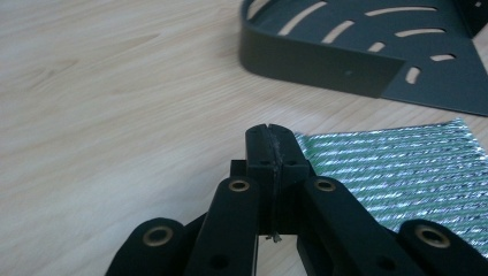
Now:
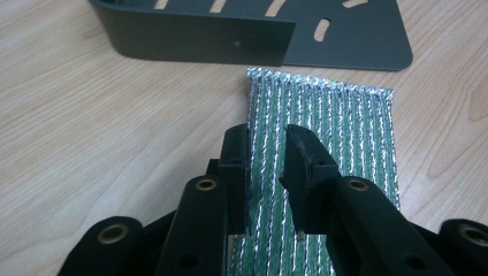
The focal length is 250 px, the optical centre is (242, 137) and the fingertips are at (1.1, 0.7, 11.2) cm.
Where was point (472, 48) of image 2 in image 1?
out of view
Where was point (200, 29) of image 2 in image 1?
[322, 56]
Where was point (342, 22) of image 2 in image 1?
[431, 71]
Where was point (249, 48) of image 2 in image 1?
[356, 79]
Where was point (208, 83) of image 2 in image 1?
[317, 102]
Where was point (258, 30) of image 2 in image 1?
[369, 64]
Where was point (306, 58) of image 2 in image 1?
[401, 94]
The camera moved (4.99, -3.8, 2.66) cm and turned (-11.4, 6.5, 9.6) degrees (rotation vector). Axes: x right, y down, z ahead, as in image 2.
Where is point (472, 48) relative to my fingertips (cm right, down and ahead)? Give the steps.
Match in image 1: out of view, so can't triangulate
Estimated depth ≈ 19.6 cm
Right of the camera ≈ 18.2 cm
Down from the camera ≈ -7.0 cm
From the fingertips = (right, down, depth) - fingertips = (18.2, -7.0, 19.6) - (1.1, 0.7, 11.2) = (17.1, -7.7, 8.4) cm
Would the fingertips close on that exact spot? no
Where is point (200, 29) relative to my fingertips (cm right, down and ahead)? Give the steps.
Match in image 1: (322, 56)
Lens distortion: small
Corrected for the turn = (322, 56) rotated by (11.4, -6.5, -9.6) degrees = (278, -11)
Shift in x = 278 - 200 = 78 px
Pixels from centre = 278 - 242 = 36 px
Depth = (focal length * move right - pixels from centre * move ahead) / shift = (250 * 4.99 - 36 * 2.66) / 78 = (1247.5 - 95.76) / 78 = 1151.74 / 78 = 14.8 cm
Right of the camera = (x - centre x) * depth / focal length = (200 - 242) * 14.8 / 250 = -2.5 cm
Down from the camera = (y - centre y) * depth / focal length = (29 - 137) * 14.8 / 250 = -6.4 cm
From the fingertips = (right, down, depth) - fingertips = (-2.5, -6.4, 14.8) - (1.1, 0.7, 11.2) = (-3.6, -7.1, 3.6) cm
Would the fingertips close on that exact spot? no
